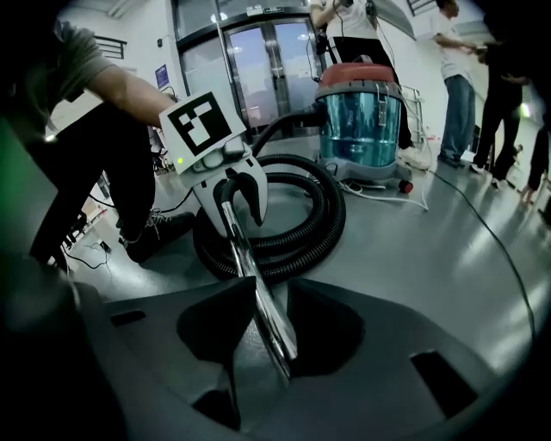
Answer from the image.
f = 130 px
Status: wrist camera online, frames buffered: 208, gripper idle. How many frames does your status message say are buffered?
208 frames.
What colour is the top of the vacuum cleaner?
The top of the vacuum cleaner is red.
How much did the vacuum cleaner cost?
I can't tell what it cost from this photo.
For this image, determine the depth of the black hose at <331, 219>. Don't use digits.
Twenty-eight centimetres.
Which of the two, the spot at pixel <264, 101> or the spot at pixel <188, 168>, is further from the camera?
The spot at pixel <264, 101>.
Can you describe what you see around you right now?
I'm looking across a shiny indoor floor at a vacuum cleaner with a coiled hose and a metal tube that reaches toward my gripper's jaws. Someone on the left is holding another gripper, with a black-and-white marker on it, around the hose end. Several other people are standing in the background, near glass doors and along the right side.
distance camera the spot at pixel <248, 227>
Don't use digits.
Thirty-eight centimetres.
